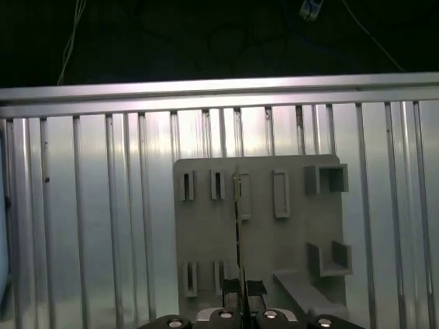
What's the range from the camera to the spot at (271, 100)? Roughly 39.4cm from the viewpoint.
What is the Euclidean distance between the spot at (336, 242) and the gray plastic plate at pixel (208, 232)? The distance is about 15.5cm.
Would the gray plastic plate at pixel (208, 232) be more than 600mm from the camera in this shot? nope
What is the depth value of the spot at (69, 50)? The camera is 118.7cm from the spot at (69, 50).
